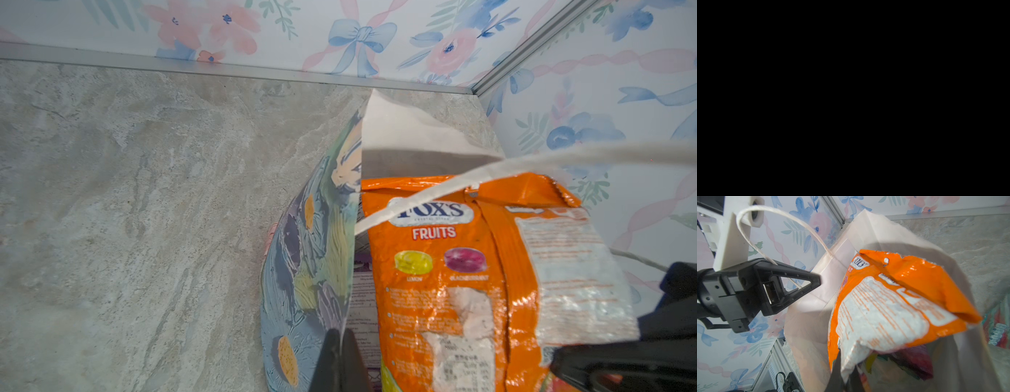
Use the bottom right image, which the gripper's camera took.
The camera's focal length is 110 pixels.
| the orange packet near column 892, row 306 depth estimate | 7 cm. |
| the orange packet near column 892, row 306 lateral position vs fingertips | Right: 3 cm. |
